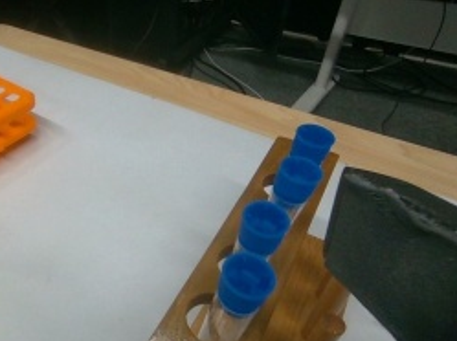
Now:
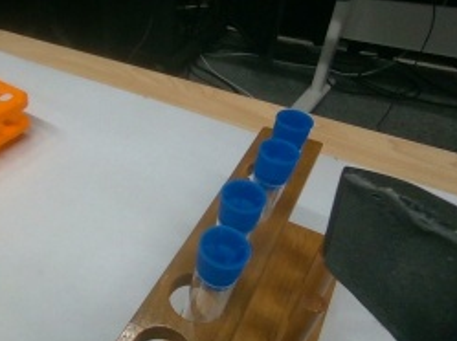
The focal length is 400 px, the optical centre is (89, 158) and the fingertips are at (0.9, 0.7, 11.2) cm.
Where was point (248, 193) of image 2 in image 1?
[271, 215]
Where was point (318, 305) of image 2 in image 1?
[337, 326]
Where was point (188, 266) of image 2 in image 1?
[206, 286]
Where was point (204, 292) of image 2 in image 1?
[224, 316]
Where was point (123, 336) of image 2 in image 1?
out of view
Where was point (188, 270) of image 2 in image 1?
[206, 290]
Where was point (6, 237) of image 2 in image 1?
[13, 242]
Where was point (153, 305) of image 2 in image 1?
[170, 326]
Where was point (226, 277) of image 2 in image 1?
[250, 306]
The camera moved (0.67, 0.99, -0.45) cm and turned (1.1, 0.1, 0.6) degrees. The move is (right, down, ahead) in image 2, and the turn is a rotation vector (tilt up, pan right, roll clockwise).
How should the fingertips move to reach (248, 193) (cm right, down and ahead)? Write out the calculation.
Match in image 1: (271, 215)
Lens distortion: small
With the camera's turn undone = (271, 215) rotated by (-1.1, -0.1, -0.6) degrees = (271, 221)
Disparity in y = 221 - 193 = 28 px
Pixels from centre = 221 - 158 = 63 px
Depth = (focal length × move down - pixels from centre × move ahead) / disparity = (400 × 0.99 - 63 × (-0.45)) / 28 = (396 - (-28.35)) / 28 = 424.35 / 28 = 15.2 cm
Right of the camera = (x - centre x) × depth / focal length = (248 - 89) × 15.2 / 400 = 6.0 cm
Down from the camera = (y - centre y) × depth / focal length = (193 - 158) × 15.2 / 400 = 1.3 cm
From the fingertips = (right, down, depth) - fingertips = (6.0, 1.3, 15.2) - (0.9, 0.7, 11.2) = (5.1, 0.6, 4.0) cm
Would the fingertips close on that exact spot? no
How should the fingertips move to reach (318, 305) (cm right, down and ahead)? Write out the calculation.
Match in image 1: (337, 326)
Lens distortion: small
With the camera's turn undone = (337, 326) rotated by (-1.1, -0.1, -0.6) degrees = (340, 332)
Disparity in y = 332 - 305 = 27 px
Pixels from centre = 332 - 158 = 174 px
Depth = (focal length × move down - pixels from centre × move ahead) / disparity = (400 × 0.99 - 174 × (-0.45)) / 27 = (396 - (-78.3)) / 27 = 474.3 / 27 = 17.6 cm
Right of the camera = (x - centre x) × depth / focal length = (318 - 89) × 17.6 / 400 = 10.1 cm
Down from the camera = (y - centre y) × depth / focal length = (305 - 158) × 17.6 / 400 = 6.5 cm
From the fingertips = (right, down, depth) - fingertips = (10.1, 6.5, 17.6) - (0.9, 0.7, 11.2) = (9.2, 5.8, 6.4) cm
Would the fingertips close on that exact spot? no
